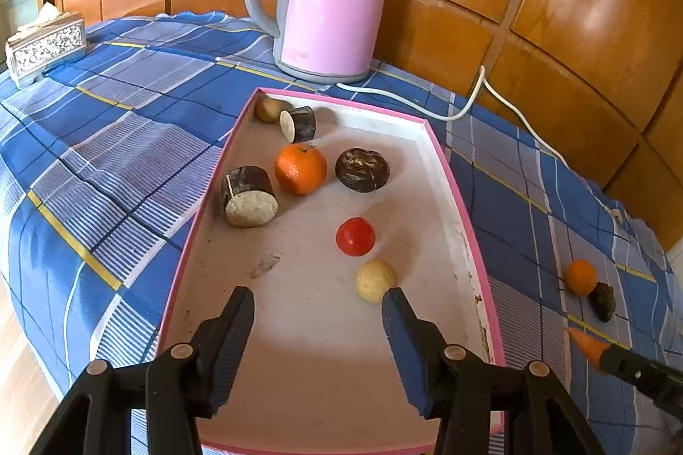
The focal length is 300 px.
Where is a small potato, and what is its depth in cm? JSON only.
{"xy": [374, 278], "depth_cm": 16.9}
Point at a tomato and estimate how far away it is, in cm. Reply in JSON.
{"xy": [355, 236], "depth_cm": 18.9}
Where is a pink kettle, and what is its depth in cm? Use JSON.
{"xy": [323, 29], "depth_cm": 32.1}
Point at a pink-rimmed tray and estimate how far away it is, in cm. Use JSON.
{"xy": [317, 390], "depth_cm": 14.0}
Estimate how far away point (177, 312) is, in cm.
13.9
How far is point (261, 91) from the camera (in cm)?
28.4
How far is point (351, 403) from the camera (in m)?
0.138
